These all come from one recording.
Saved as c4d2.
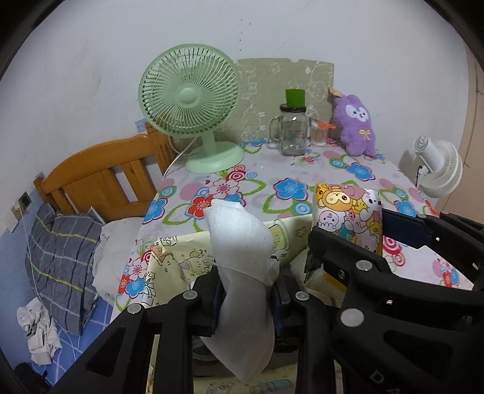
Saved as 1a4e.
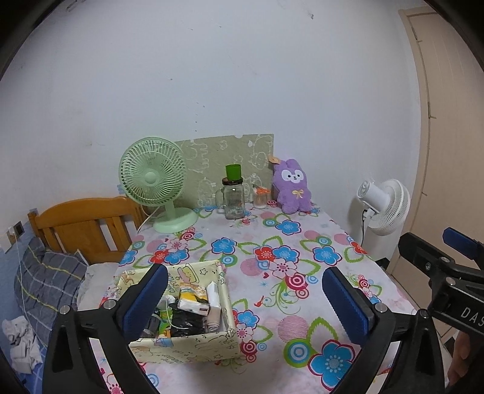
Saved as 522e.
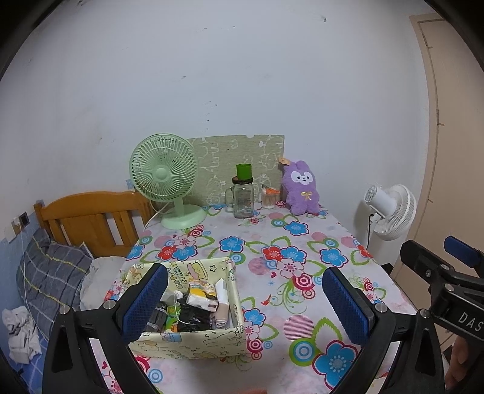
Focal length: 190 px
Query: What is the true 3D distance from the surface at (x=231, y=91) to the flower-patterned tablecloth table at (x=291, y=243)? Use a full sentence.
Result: A string stretched from the surface at (x=231, y=91) to the flower-patterned tablecloth table at (x=291, y=243) would measure 57.4 centimetres.
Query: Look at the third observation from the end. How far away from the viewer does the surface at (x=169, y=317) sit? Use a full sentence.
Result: From the lens, the surface at (x=169, y=317) is about 6.0 centimetres away.
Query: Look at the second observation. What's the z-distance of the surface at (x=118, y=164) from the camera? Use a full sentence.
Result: In camera coordinates, the surface at (x=118, y=164) has a depth of 63.0 centimetres.
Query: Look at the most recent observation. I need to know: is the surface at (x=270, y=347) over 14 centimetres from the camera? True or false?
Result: true
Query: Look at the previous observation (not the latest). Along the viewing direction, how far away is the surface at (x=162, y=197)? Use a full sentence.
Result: Seen from the camera, the surface at (x=162, y=197) lies at a depth of 52.3 centimetres.
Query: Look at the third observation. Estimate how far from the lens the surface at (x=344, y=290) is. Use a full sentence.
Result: Along the camera's viewing axis, the surface at (x=344, y=290) is 8.1 centimetres out.
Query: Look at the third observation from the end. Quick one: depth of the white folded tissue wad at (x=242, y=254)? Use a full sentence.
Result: Looking through the camera, the white folded tissue wad at (x=242, y=254) is about 8.2 centimetres away.
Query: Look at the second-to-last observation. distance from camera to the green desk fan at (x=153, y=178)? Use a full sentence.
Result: The z-distance from the camera to the green desk fan at (x=153, y=178) is 46.9 centimetres.
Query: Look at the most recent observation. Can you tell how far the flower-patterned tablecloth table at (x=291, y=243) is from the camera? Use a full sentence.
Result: The flower-patterned tablecloth table at (x=291, y=243) has a depth from the camera of 52.2 centimetres.
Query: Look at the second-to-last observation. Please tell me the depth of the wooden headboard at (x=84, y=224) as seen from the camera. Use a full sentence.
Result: The camera is separated from the wooden headboard at (x=84, y=224) by 67.4 centimetres.
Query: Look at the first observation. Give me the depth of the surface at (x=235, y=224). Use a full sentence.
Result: Relative to the camera, the surface at (x=235, y=224) sits at a depth of 8.7 centimetres.
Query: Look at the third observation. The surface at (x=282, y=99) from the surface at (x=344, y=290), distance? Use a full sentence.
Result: The Euclidean distance from the surface at (x=282, y=99) to the surface at (x=344, y=290) measures 73.1 centimetres.
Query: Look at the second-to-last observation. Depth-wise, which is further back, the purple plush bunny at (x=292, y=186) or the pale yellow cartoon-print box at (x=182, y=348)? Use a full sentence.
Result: Between the pale yellow cartoon-print box at (x=182, y=348) and the purple plush bunny at (x=292, y=186), the one that lies farther from the camera is the purple plush bunny.
